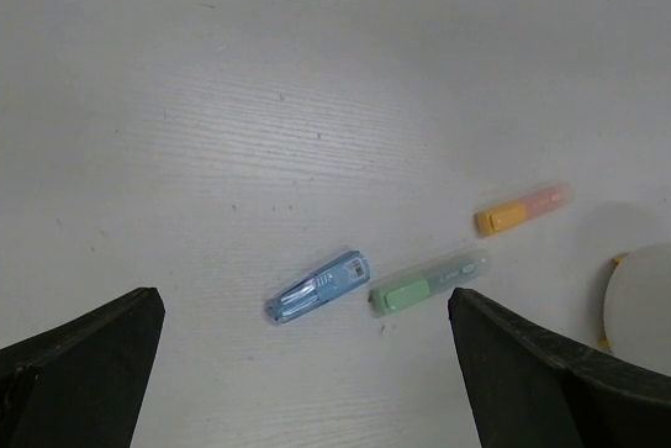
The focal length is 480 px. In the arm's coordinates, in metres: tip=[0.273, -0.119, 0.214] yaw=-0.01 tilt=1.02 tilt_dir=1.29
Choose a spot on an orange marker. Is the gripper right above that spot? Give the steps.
Orange marker: at (508, 214)
Where the gripper would land: (201, 290)
Offset right in the image ≈ 0.268 m
Offset up in the image ≈ 0.065 m
Image right, in the arm's axes = (cos(yaw), sin(yaw)) = (cos(-0.01), sin(-0.01)) = (1.000, -0.010)
Image up, in the arm's axes = (-sin(yaw), cos(yaw)) = (0.010, 1.000)
Move = offset right × image right + offset up × image up = 0.268 × (1.000, -0.010) + 0.065 × (0.010, 1.000) = (0.269, 0.062) m
New position = tip + move = (0.273, -0.119) + (0.269, 0.062) = (0.542, -0.057) m
Distance to move = √(0.269² + 0.062²) = 0.276 m
Lined up (within 0.02 m)? 0.276 ≥ 0.02, so no
